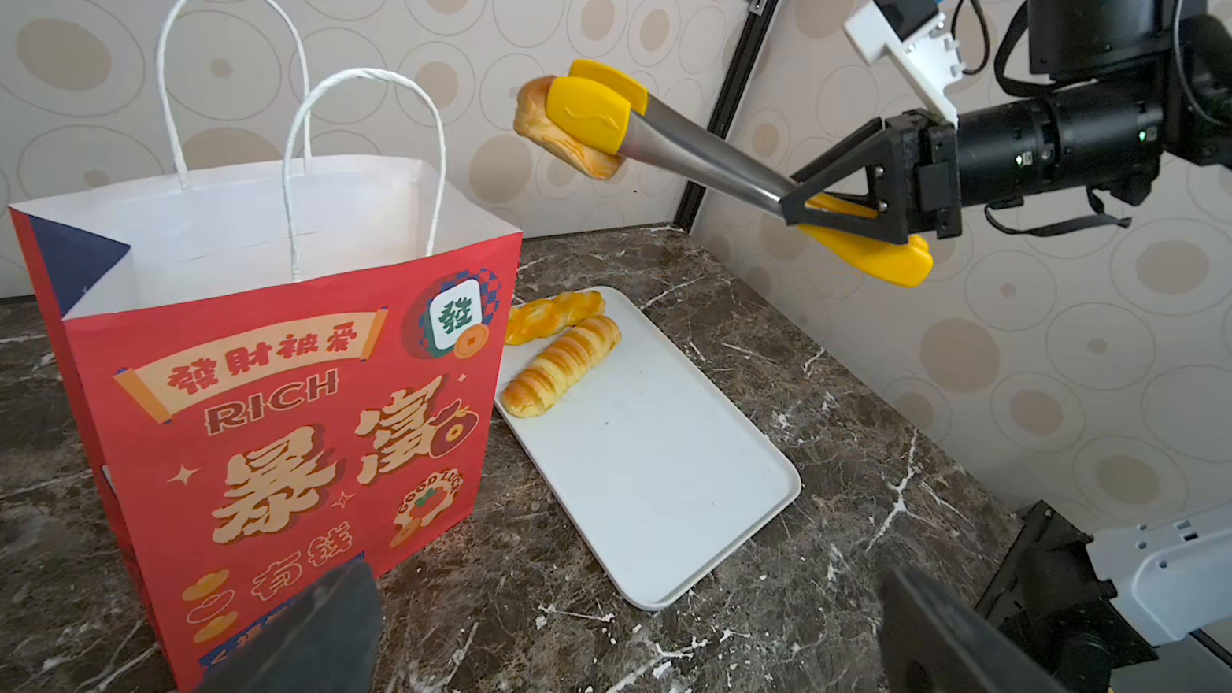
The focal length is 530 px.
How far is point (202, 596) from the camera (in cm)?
27.7
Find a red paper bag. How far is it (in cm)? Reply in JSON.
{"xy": [273, 309], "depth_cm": 22.3}
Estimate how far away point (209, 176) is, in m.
0.297
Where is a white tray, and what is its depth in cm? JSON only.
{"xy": [667, 476], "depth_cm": 56.4}
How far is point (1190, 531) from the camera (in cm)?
40.2
